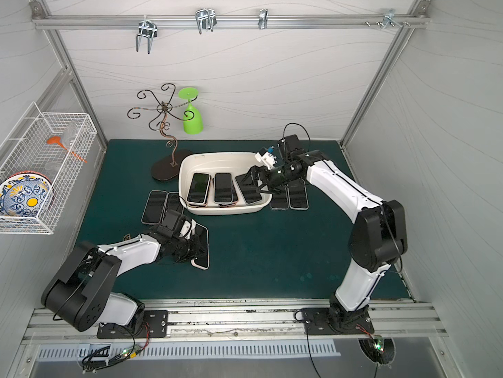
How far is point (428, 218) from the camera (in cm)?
77.9
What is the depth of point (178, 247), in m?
0.762
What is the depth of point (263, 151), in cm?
84.5
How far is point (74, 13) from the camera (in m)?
0.821
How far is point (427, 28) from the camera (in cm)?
80.6
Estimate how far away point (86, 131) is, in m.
0.762
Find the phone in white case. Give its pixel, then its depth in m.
(276, 203), 1.012 m
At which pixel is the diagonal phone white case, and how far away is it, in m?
(297, 199), 1.008 m
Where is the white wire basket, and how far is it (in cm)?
(23, 186), 63.1 cm
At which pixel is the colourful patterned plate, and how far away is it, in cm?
(23, 194), 63.4 cm
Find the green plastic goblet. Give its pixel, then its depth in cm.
(193, 122), 101.7 cm
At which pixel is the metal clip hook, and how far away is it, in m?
(206, 18), 0.785 m
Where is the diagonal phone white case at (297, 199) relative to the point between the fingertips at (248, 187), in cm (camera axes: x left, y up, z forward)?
-21.6, -6.1, 13.6
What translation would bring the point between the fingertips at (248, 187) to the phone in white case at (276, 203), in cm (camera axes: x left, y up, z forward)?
-13.0, -7.5, 14.0
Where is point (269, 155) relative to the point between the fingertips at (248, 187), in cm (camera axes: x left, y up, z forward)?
-6.7, 10.7, -3.4
